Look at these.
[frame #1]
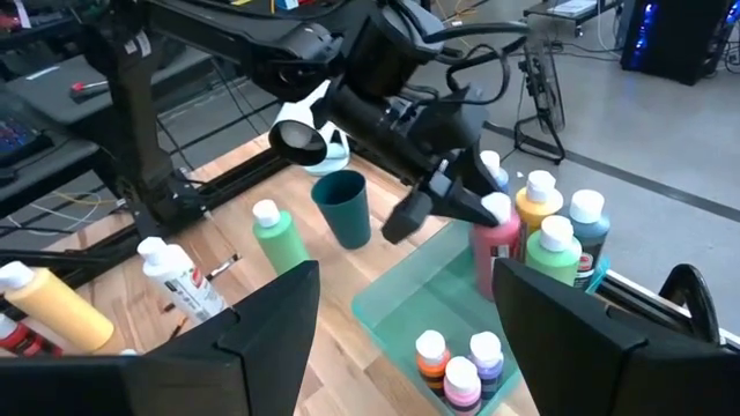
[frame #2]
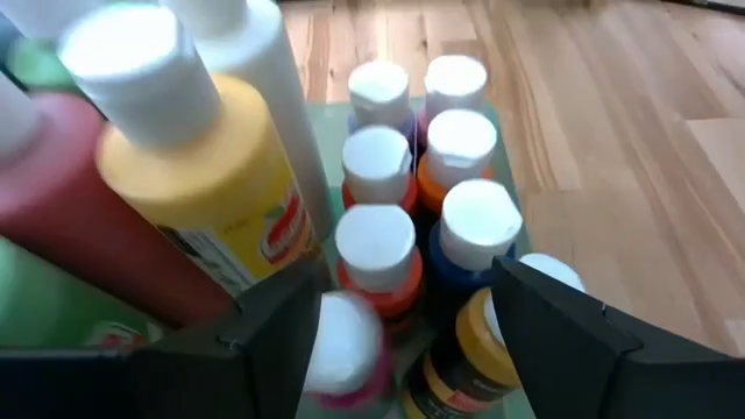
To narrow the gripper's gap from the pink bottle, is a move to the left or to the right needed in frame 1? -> Right
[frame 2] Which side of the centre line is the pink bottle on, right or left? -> Left
